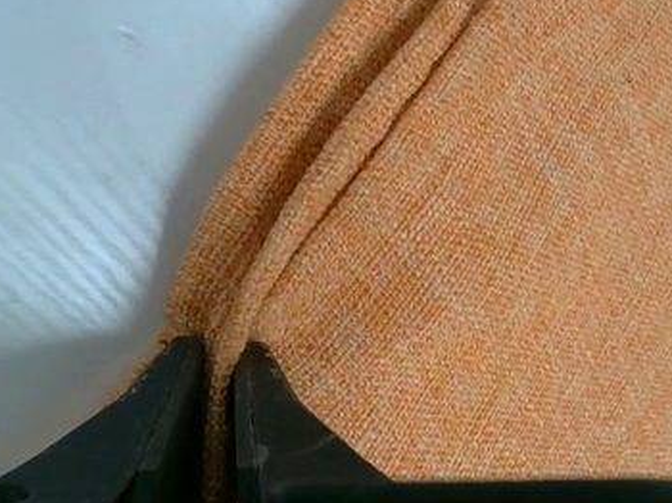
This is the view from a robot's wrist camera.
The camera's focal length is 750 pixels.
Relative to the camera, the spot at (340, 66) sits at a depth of 0.16 metres.
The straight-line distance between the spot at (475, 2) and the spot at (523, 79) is 0.02 metres.
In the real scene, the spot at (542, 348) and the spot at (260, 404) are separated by 0.10 metres, point to point.
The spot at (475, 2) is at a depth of 0.17 metres.
